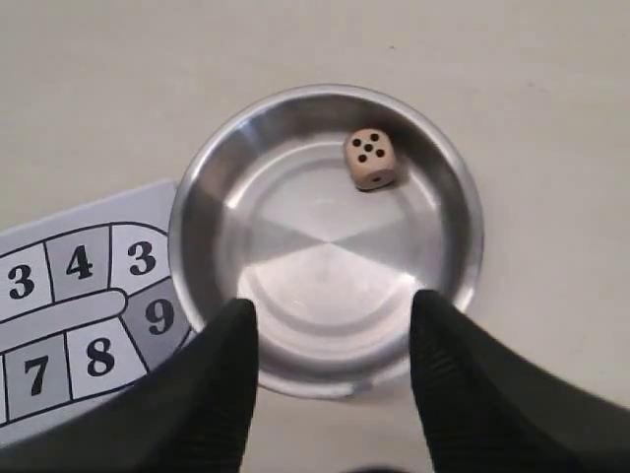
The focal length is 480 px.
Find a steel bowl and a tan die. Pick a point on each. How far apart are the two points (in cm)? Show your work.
Steel bowl: pixel (212, 188), depth ≈ 31.0 cm
Tan die: pixel (371, 159), depth ≈ 29.4 cm
Offset across the image ≈ 10.1 cm
Depth offset = 31.0 - 29.4 = 1.6 cm
Total distance = √(offset across the image² + depth offset²) = √(10.1² + 1.6²) = 10.2 cm
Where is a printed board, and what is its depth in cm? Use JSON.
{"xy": [59, 297], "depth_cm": 32.8}
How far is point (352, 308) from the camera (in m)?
0.298
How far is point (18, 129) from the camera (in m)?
0.372
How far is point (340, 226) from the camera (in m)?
0.315
